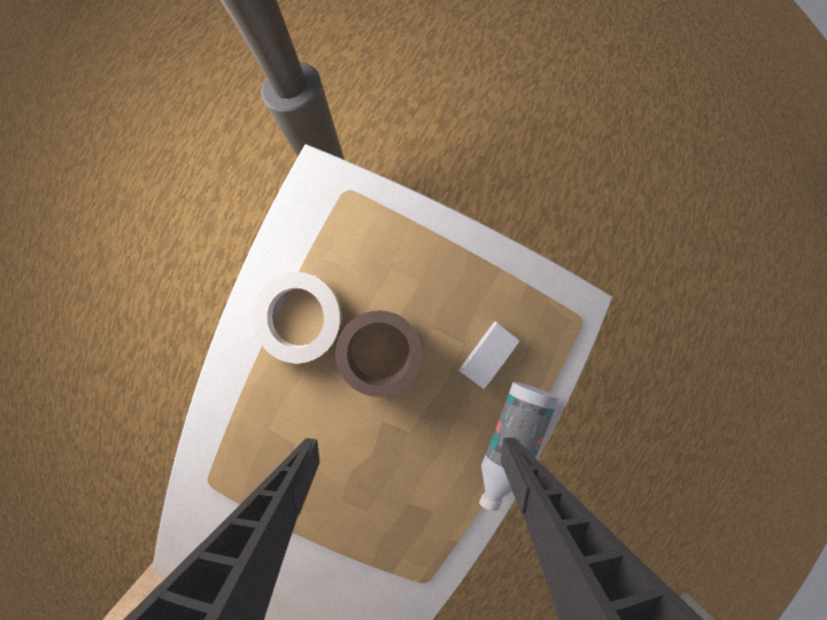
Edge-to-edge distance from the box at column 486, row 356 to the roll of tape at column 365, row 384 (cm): 5.6
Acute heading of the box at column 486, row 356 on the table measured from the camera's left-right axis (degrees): 53
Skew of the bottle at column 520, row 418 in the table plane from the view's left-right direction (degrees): 71
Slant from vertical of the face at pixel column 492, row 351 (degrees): 90
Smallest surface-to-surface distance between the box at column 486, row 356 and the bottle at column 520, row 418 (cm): 2.5
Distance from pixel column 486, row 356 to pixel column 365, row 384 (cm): 16.1
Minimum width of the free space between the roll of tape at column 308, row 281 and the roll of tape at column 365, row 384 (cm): 0.6
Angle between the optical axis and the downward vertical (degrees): 4
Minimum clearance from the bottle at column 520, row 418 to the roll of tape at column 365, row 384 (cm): 12.5
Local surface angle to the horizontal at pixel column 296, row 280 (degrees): 0
